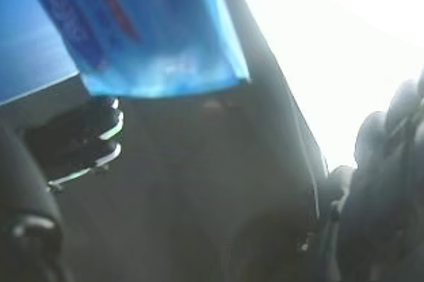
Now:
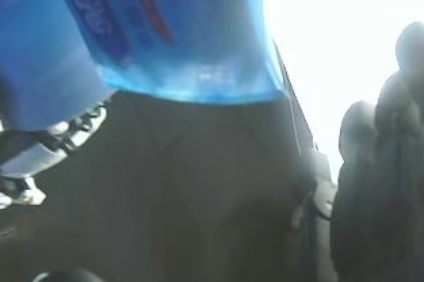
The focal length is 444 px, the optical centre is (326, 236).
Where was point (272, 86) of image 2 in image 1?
[232, 73]
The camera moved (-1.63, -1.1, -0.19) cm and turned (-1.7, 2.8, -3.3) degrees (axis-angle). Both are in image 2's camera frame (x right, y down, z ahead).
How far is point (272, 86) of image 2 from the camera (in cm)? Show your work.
Match in image 1: (232, 73)
Lens distortion: small
With the camera's turn undone = (232, 73) rotated by (1.7, -2.8, 3.3) degrees = (218, 50)
Disparity in x = 218 - 272 = -54 px
Pixels from centre = 218 - 326 = -108 px
Depth = (focal length × move right - pixels from centre × move ahead) / disparity = (444 × (-1.63) - (-108) × (-0.19)) / (-54) = (-723.72 - 20.52) / (-54) = -744.24 / (-54) = 13.8 cm
